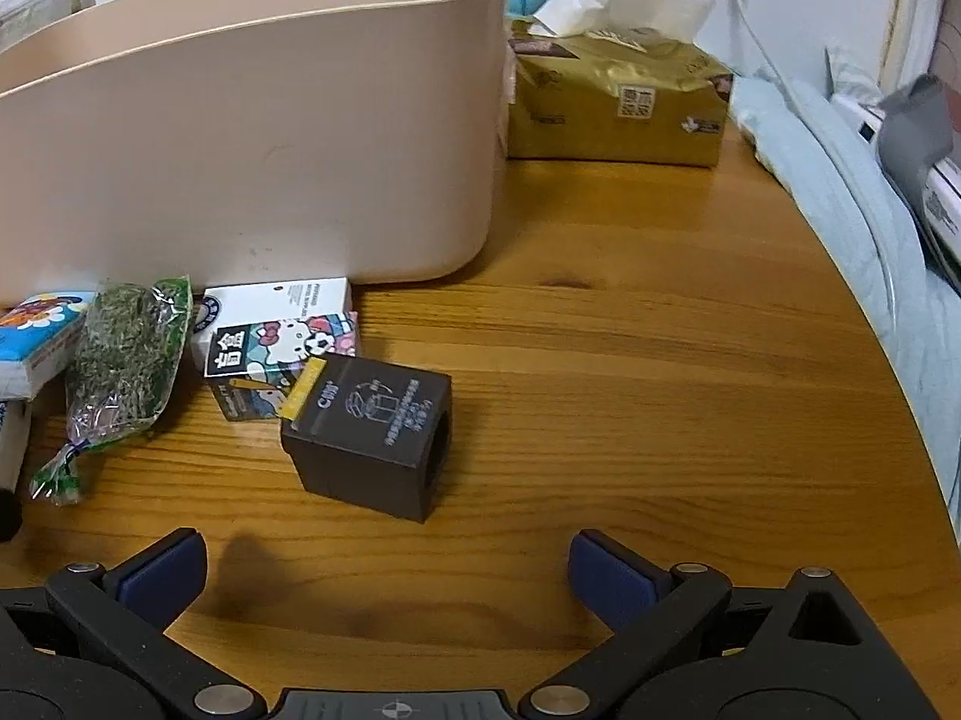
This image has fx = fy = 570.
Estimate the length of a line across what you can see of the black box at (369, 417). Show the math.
Real size ~ 4.2 cm
Opposite edges: (346, 501), (385, 362)
Apparent size = sqrt((385 - 346)**2 + (501 - 362)**2) = 144 px
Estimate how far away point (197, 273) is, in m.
0.210
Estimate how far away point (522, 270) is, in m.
0.231
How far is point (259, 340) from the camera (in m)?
0.184
